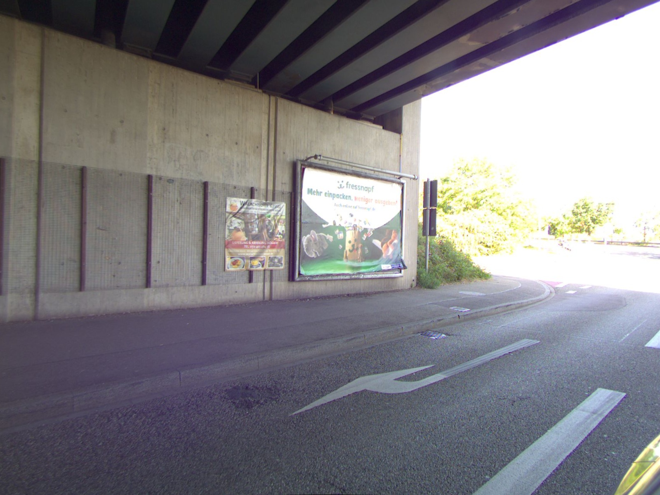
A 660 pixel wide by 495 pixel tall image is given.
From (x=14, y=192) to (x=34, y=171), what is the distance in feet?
1.38

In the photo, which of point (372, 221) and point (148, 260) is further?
point (372, 221)

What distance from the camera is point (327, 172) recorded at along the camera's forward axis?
10.1 metres

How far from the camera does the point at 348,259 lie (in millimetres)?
10583

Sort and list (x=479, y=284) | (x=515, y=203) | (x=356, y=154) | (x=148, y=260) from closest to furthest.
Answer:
(x=148, y=260) < (x=356, y=154) < (x=479, y=284) < (x=515, y=203)

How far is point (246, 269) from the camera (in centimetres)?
881

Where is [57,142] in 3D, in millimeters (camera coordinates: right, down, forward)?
(-4376, -1630, 6577)

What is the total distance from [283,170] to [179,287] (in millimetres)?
3394

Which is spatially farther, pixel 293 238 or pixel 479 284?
pixel 479 284

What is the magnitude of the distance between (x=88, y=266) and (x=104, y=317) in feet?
2.93

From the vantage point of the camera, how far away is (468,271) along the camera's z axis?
1449 centimetres

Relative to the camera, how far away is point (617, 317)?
9.00m

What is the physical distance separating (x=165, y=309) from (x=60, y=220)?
7.39 ft

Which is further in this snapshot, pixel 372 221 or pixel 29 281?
pixel 372 221

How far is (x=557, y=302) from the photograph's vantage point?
449 inches

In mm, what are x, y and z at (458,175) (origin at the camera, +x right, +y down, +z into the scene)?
(18981, -10292, 60412)

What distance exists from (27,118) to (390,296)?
794cm

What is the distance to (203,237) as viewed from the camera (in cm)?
816

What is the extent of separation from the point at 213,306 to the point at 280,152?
11.9ft

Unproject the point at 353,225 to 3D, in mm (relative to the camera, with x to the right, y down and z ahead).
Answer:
(626, -542, 10677)

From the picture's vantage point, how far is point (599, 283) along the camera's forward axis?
17.5m

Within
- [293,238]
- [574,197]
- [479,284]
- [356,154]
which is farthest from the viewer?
[574,197]

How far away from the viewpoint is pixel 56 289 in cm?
662
